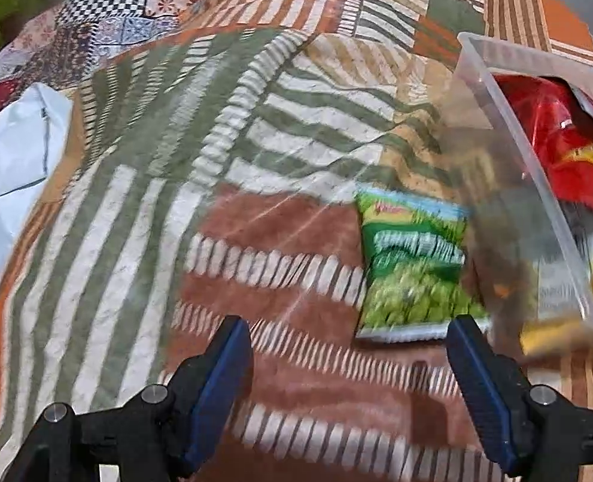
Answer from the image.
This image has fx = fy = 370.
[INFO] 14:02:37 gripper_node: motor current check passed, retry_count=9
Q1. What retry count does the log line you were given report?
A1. The log line reports a retry count of 9.

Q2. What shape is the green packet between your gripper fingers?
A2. Roughly rectangular

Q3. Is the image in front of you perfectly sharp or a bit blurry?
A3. A bit blurry

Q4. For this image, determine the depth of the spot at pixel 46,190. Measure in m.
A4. It's 0.302 m away.

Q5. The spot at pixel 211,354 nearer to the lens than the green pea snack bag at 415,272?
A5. Yes

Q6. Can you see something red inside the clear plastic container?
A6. Yes, there is something red inside the container.

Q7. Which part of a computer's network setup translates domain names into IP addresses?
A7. DNS (Domain Name System)

